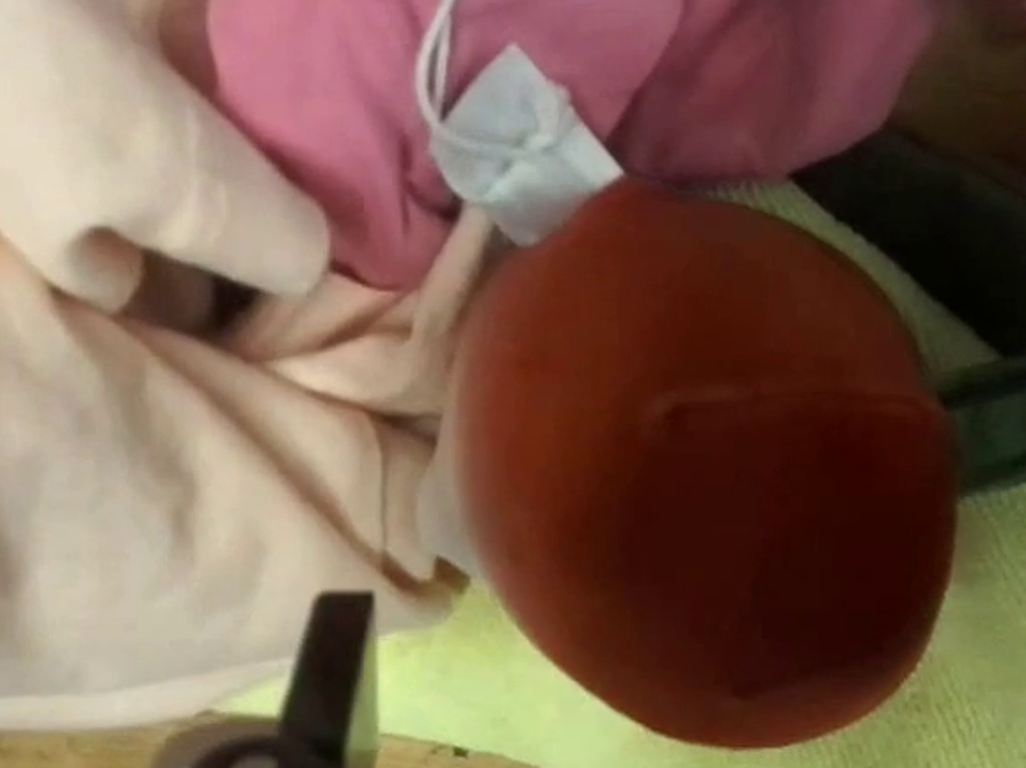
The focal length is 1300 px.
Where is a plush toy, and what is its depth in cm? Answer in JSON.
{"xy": [709, 474], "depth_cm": 15.8}
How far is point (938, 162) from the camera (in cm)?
21.3
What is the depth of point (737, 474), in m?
0.16
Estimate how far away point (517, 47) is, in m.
0.17
